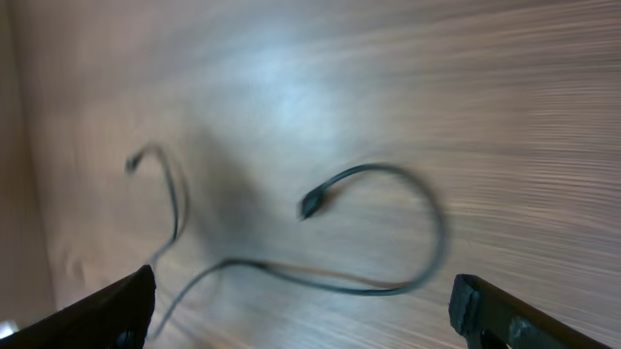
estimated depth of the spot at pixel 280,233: 359 millimeters
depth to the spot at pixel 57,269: 781 millimeters
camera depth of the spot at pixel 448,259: 262 millimeters
